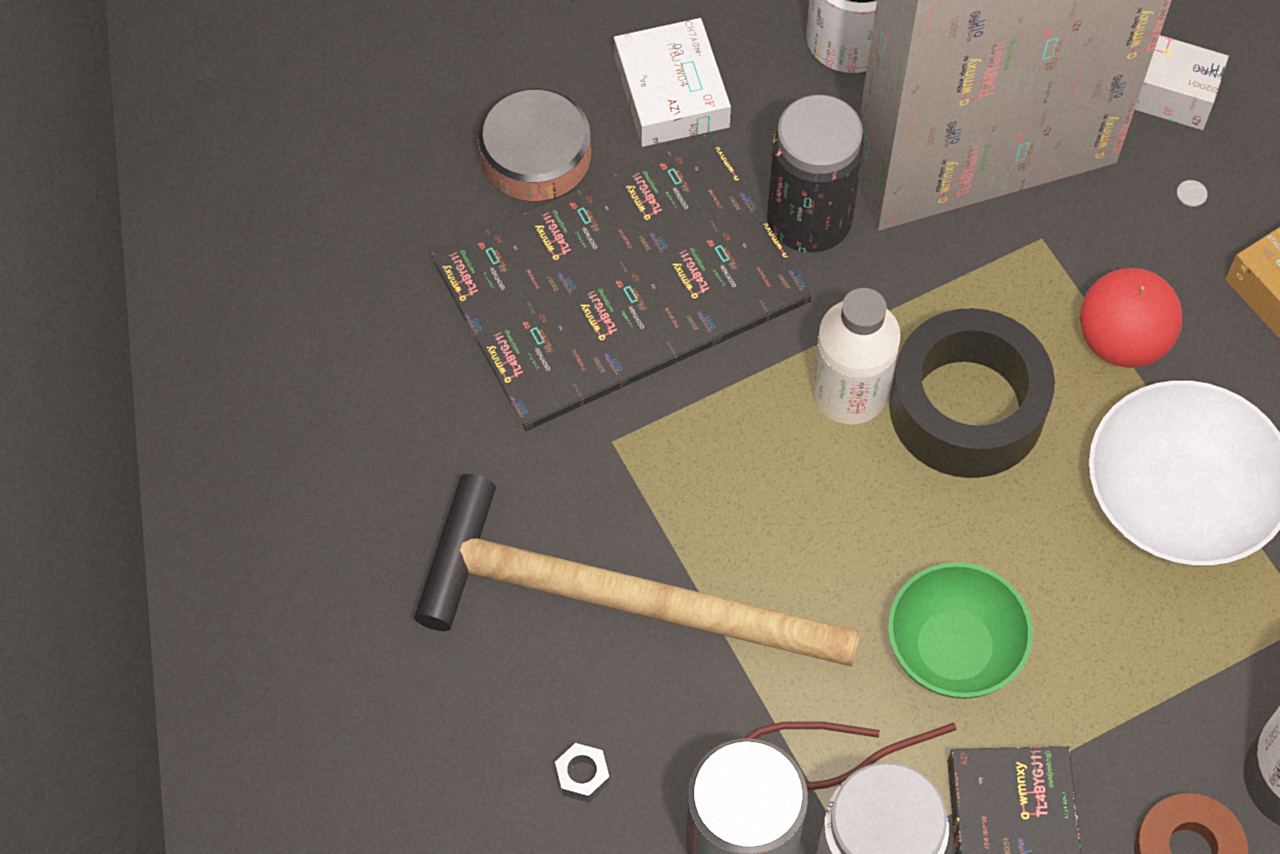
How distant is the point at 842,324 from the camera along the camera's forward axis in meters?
1.540

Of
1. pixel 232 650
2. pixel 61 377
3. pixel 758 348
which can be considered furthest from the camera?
pixel 758 348

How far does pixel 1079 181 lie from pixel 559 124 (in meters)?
0.400

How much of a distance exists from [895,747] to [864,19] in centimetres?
55.5

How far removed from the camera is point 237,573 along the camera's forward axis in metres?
1.576

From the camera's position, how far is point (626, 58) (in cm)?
173.5

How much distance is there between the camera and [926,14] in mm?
1462

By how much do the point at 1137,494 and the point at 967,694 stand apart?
0.212 meters

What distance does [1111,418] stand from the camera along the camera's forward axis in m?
1.588

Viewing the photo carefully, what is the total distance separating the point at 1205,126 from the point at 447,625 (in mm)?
708

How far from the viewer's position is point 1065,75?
1586 millimetres

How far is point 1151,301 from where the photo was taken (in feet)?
5.230

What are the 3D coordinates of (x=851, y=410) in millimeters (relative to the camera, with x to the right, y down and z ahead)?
(151, -12, 1605)

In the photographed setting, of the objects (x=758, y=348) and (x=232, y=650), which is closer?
(x=232, y=650)

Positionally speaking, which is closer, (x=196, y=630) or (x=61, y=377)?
(x=61, y=377)

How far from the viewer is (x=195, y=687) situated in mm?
1538

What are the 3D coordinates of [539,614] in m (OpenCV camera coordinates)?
(-0.070, 0.130, 1.561)
